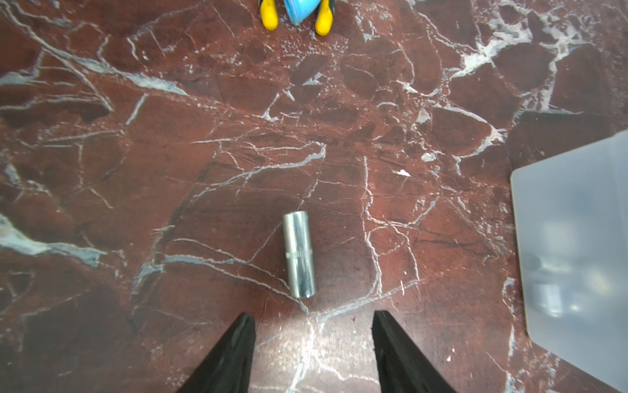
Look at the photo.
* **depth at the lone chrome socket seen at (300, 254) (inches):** 5.2
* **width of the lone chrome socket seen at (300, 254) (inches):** 0.6
